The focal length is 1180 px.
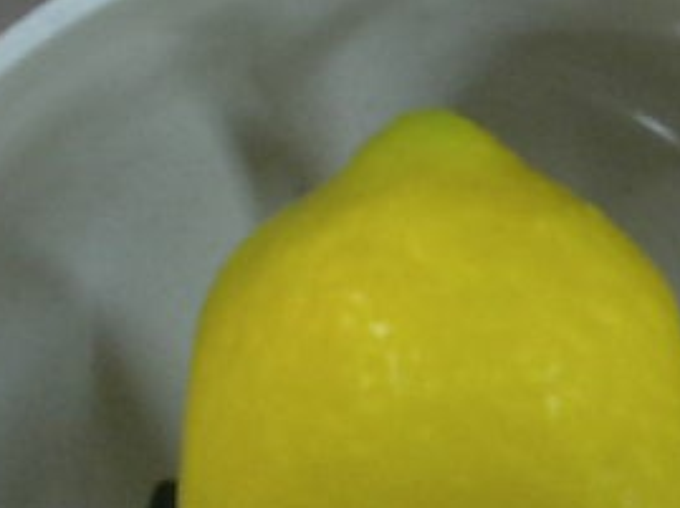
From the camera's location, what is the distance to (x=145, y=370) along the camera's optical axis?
0.624 feet

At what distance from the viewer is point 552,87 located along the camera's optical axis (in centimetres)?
17.8

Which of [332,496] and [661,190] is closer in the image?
[332,496]

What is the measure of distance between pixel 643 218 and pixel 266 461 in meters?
0.09

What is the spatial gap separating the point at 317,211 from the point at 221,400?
0.078 feet

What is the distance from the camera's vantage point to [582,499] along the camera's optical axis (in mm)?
121

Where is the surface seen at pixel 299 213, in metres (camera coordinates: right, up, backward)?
(-0.005, 0.005, -0.138)

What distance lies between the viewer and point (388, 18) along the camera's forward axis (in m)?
0.16

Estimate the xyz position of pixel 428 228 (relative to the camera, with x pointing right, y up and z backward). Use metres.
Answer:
(0.010, 0.003, -0.130)

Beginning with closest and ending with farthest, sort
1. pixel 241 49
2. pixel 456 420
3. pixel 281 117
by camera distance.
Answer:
pixel 456 420, pixel 241 49, pixel 281 117

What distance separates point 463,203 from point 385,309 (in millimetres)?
17

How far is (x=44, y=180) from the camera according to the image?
0.15 m

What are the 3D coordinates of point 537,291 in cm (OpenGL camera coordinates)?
(2.1, -0.4, -12.7)

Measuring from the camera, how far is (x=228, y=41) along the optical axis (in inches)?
5.96

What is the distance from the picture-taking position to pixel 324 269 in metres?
0.13

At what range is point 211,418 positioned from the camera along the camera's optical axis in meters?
0.13

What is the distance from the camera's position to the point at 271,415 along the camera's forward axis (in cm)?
12.5

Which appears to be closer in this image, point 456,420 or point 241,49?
point 456,420

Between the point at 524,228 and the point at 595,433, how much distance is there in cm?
2.3

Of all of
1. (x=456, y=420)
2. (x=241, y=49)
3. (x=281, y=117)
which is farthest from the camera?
(x=281, y=117)

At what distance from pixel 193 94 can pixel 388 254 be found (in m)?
0.05
